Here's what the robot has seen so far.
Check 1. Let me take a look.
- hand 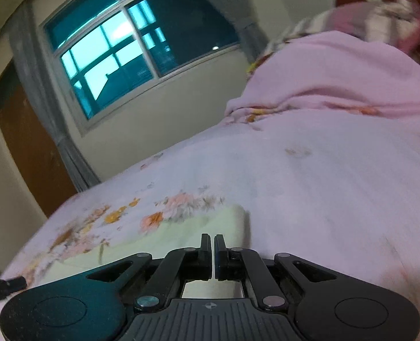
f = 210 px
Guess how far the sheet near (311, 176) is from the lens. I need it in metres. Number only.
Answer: 0.255
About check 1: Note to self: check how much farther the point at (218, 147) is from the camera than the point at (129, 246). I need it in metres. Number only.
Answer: 0.261
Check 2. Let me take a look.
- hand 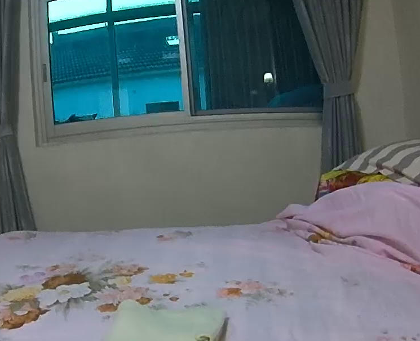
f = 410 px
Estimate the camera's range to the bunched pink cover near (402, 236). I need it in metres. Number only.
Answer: 0.952
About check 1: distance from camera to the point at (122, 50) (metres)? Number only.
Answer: 1.512
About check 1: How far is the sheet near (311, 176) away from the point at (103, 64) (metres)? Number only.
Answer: 1.934
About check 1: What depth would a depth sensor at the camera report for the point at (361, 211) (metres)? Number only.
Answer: 0.166
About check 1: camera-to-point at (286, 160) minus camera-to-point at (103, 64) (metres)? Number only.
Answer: -1.230
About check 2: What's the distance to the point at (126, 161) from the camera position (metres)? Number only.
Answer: 2.216
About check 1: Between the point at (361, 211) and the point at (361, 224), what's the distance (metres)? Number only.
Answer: 0.019
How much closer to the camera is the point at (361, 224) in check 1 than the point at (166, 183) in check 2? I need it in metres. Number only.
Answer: 2.064
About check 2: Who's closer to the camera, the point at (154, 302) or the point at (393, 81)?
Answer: point at (154, 302)
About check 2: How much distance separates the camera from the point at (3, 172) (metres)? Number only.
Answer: 2.074
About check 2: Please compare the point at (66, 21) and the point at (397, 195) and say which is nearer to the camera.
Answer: point at (397, 195)
